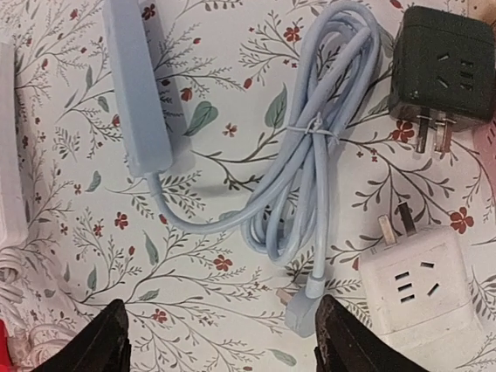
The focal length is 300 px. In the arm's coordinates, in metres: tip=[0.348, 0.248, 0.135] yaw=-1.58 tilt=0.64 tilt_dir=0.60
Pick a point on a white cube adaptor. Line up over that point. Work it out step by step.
White cube adaptor: at (417, 289)
Going straight down, the gripper lands at: (279, 254)
Offset right in the picture ≈ 0.080 m
Offset up in the picture ≈ -0.012 m
Picture right, in the arm's axes = (cos(yaw), sin(yaw)) = (cos(-1.58), sin(-1.58)) = (-0.009, -1.000)
Picture up, in the arm's axes = (-sin(yaw), cos(yaw)) = (1.000, -0.009)
Move = offset right × picture right + offset up × picture up = 0.080 × (-0.009, -1.000) + (-0.012) × (1.000, -0.009) = (-0.013, -0.080) m
New position = tip + move = (0.348, 0.248) + (-0.013, -0.080) = (0.335, 0.168) m
Length of the move = √((-0.013)² + (-0.080)²) = 0.081 m
Lined up already (within 0.02 m)? 0.081 ≥ 0.02, so no
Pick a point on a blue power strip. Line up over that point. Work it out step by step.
Blue power strip: at (136, 84)
Going straight down, the gripper lands at: (279, 254)
Offset right in the picture ≈ -0.096 m
Offset up in the picture ≈ 0.120 m
Picture right, in the arm's axes = (cos(yaw), sin(yaw)) = (cos(-1.58), sin(-1.58)) = (-0.009, -1.000)
Picture up, in the arm's axes = (-sin(yaw), cos(yaw)) = (1.000, -0.009)
Move = offset right × picture right + offset up × picture up = -0.096 × (-0.009, -1.000) + 0.120 × (1.000, -0.009) = (0.121, 0.095) m
New position = tip + move = (0.348, 0.248) + (0.121, 0.095) = (0.469, 0.343) m
Length of the move = √(0.121² + 0.095²) = 0.154 m
Lined up already (within 0.02 m)? 0.154 ≥ 0.02, so no
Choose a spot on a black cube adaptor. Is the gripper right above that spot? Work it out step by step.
Black cube adaptor: at (444, 58)
Going straight down, the gripper lands at: (279, 254)
Offset right in the picture ≈ 0.101 m
Offset up in the picture ≈ 0.103 m
Picture right, in the arm's axes = (cos(yaw), sin(yaw)) = (cos(-1.58), sin(-1.58)) = (-0.009, -1.000)
Picture up, in the arm's axes = (-sin(yaw), cos(yaw)) = (1.000, -0.009)
Move = offset right × picture right + offset up × picture up = 0.101 × (-0.009, -1.000) + 0.103 × (1.000, -0.009) = (0.102, -0.102) m
New position = tip + move = (0.348, 0.248) + (0.102, -0.102) = (0.450, 0.146) m
Length of the move = √(0.102² + (-0.102)²) = 0.144 m
Lined up (within 0.02 m)? 0.144 ≥ 0.02, so no
